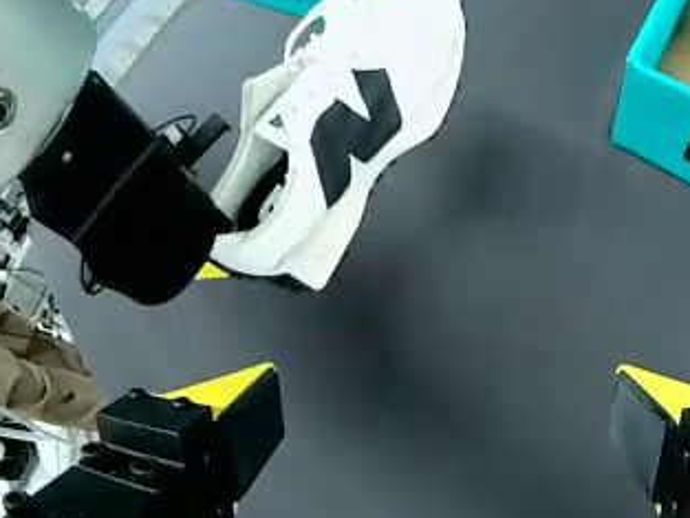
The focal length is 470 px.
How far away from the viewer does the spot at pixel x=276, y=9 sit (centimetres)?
roughly 71.4 centimetres
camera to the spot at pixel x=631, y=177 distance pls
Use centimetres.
roughly 41.4 centimetres
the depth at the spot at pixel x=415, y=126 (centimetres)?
roughly 34.3 centimetres
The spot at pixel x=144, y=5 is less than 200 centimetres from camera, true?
yes
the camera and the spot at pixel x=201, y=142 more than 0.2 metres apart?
yes
